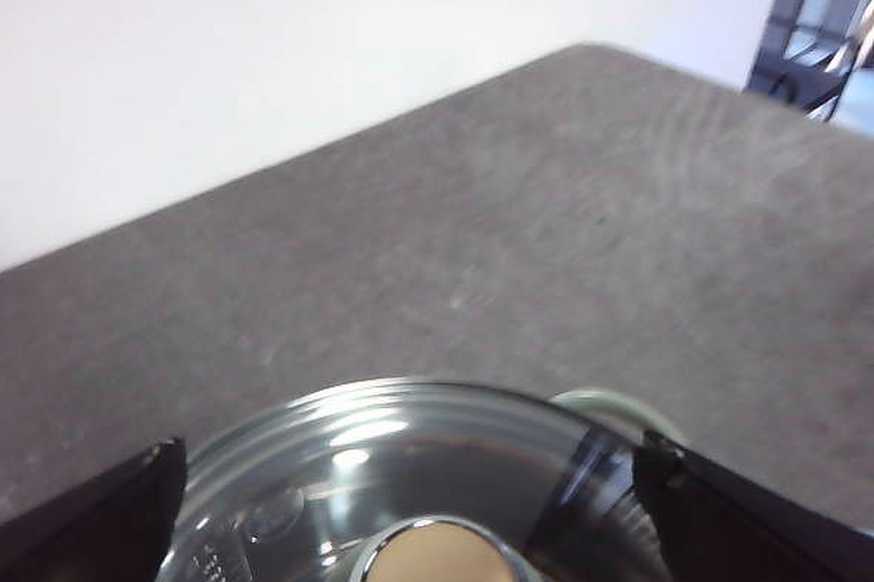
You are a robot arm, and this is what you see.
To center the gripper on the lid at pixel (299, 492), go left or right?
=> Left
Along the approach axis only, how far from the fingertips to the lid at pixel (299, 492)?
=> Roughly 12.4 centimeters
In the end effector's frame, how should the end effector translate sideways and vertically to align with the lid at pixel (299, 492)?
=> 4.8 centimeters left, then 9.5 centimeters down
